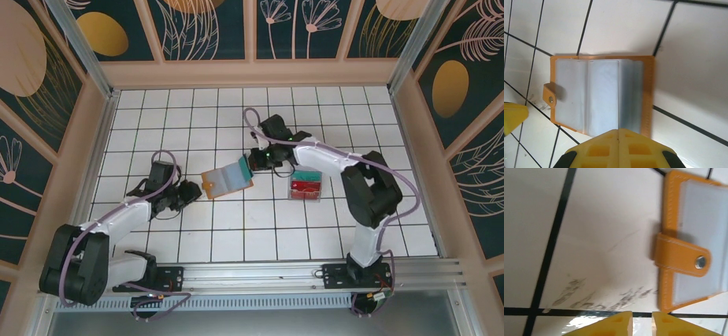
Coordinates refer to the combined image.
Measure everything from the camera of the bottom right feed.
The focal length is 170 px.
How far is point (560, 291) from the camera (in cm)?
9.1
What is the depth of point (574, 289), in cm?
9.5
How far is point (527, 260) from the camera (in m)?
0.08
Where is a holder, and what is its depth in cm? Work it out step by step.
Position in the image: (709, 235)
Opposite edges: (694, 303), (720, 182)
Apparent size = √((720 - 694)² + (303 - 182)²) = 124 px
Physical size ≈ 10.6 cm
Distance from the camera = focal length · physical size / apparent size = 170 · 10.6 / 124 = 14.5 cm
